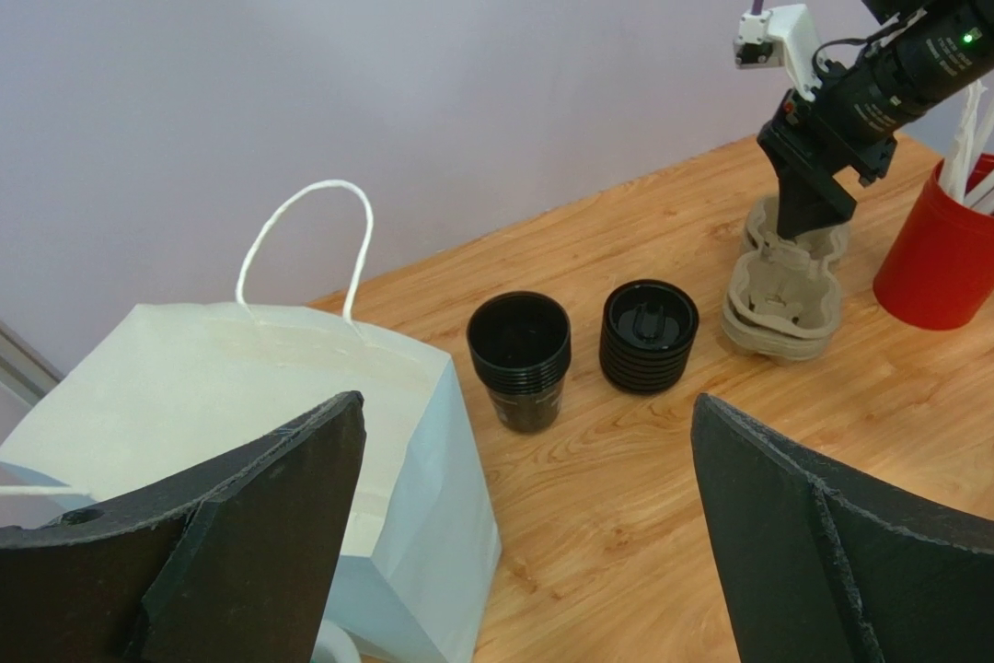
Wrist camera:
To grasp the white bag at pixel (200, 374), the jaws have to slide left.
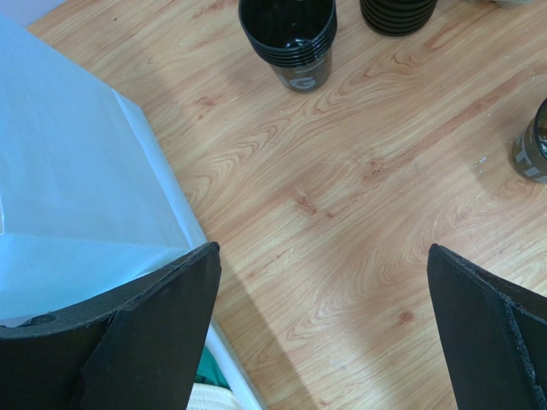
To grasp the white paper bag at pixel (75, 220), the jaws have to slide left.
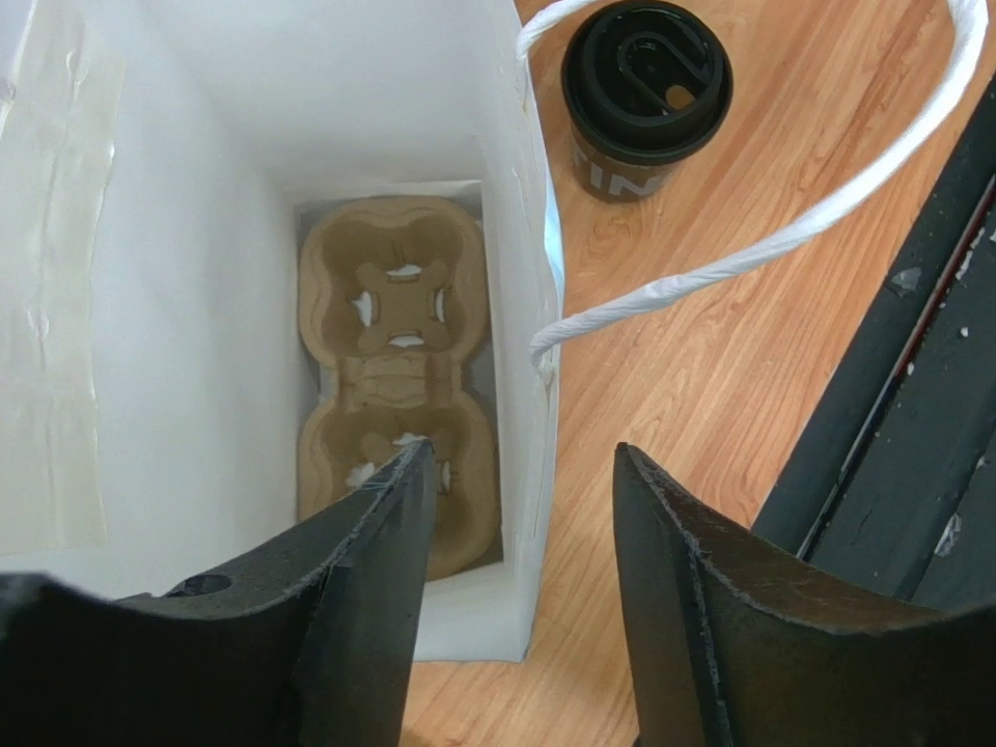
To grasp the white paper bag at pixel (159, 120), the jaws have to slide left.
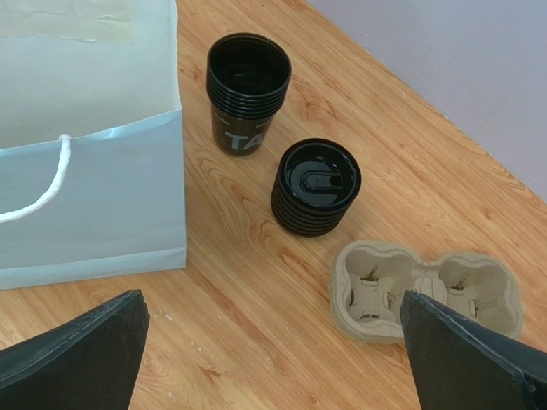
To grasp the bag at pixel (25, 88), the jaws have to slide left.
